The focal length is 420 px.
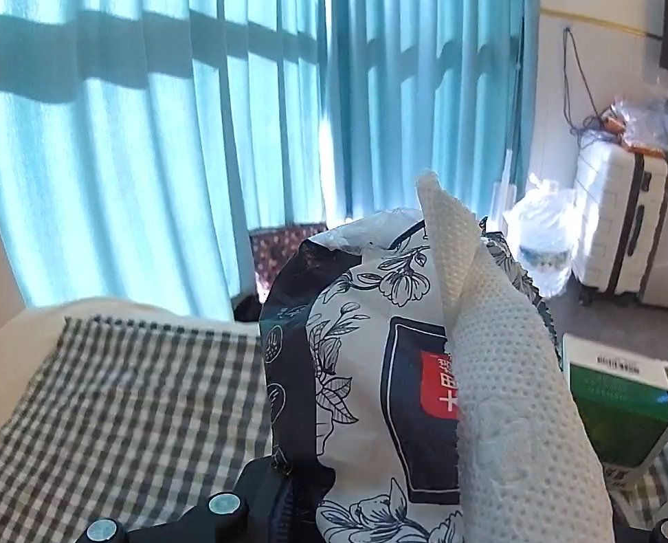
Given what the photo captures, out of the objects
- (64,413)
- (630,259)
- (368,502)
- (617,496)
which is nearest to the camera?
(368,502)

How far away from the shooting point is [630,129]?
1230 millimetres

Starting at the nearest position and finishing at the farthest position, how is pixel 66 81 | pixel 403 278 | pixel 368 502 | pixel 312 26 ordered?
pixel 368 502 → pixel 403 278 → pixel 66 81 → pixel 312 26

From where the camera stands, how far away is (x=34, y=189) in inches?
24.31

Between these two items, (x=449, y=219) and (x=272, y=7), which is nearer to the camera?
(x=449, y=219)

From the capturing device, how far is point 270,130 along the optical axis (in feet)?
5.07

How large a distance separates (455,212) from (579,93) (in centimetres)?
190.0

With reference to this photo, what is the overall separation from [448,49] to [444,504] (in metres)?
1.97

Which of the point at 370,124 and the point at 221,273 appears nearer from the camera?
the point at 221,273

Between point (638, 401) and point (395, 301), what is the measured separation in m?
0.24

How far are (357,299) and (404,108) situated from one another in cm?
194.2

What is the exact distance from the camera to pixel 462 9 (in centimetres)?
156.2

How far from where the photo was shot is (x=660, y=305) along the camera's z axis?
55.96 inches

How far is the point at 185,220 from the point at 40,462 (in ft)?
2.60

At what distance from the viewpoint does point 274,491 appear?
0.269ft

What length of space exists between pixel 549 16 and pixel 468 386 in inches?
76.34

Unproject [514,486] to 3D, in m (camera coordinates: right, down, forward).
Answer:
(0.030, 0.036, 0.060)

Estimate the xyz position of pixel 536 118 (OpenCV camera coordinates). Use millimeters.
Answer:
(863, -699, 1631)

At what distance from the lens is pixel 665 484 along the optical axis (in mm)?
233

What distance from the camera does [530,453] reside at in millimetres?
62

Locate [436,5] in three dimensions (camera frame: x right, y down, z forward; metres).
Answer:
(0.408, -1.203, 1.588)

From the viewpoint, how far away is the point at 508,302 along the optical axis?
8.7 centimetres
